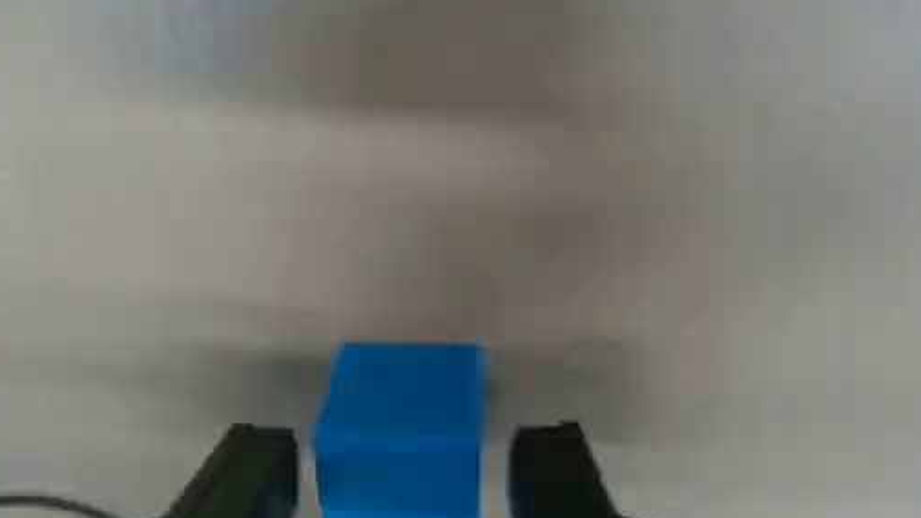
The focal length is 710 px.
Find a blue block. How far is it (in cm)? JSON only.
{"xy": [400, 427], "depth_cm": 14.6}
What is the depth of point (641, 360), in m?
0.171
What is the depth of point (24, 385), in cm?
18.1
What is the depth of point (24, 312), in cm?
17.2
